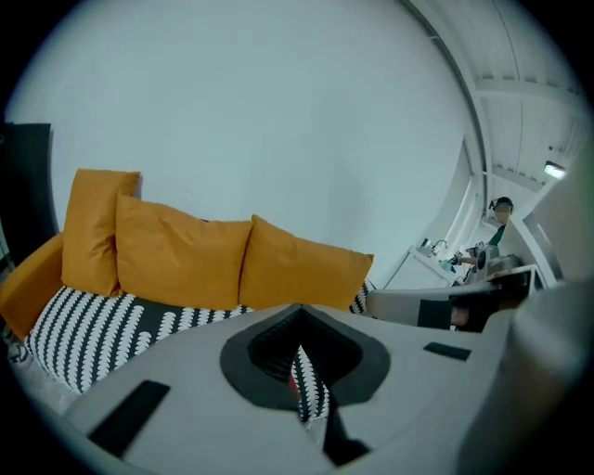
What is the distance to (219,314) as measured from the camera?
463mm

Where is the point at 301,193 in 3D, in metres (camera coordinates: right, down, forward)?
(0.010, -0.194, 0.627)

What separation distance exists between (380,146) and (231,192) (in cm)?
78.6

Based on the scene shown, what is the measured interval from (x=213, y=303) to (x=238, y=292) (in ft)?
0.362

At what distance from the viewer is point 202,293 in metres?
0.413

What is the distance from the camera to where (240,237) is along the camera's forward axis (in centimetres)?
44.4

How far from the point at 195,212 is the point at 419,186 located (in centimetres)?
142.5

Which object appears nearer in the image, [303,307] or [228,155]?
[303,307]

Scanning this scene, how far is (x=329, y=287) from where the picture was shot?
51.1cm

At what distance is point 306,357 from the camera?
0.422m

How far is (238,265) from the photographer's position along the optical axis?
47.5 cm

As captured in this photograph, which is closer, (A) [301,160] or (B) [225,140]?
(B) [225,140]

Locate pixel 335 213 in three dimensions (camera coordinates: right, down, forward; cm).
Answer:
(19.6, -11.7, 73.4)

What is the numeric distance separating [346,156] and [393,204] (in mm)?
502

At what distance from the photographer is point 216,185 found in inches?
19.67

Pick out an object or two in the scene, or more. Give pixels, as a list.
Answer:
- sofa seat (83, 315)

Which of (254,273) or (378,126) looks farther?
(378,126)

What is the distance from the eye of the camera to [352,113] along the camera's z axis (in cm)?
51.1
